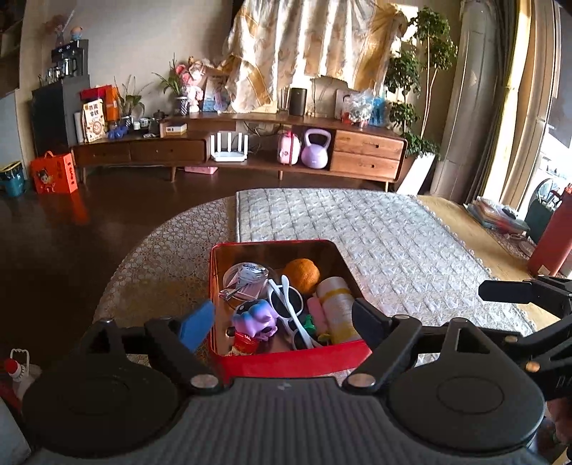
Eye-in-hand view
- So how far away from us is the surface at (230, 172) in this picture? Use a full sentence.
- By my estimate, the surface at (230, 172) is 2.02 m from the camera.
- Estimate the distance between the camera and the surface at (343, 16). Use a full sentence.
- Along the camera's viewing axis, the surface at (343, 16) is 1.32 m out.
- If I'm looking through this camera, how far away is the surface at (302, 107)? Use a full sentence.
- The distance between the camera and the surface at (302, 107) comes out to 1.76 m.
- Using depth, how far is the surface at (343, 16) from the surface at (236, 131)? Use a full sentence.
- Measured in 3D, the distance from the surface at (343, 16) to the surface at (236, 131) is 1.15 m.
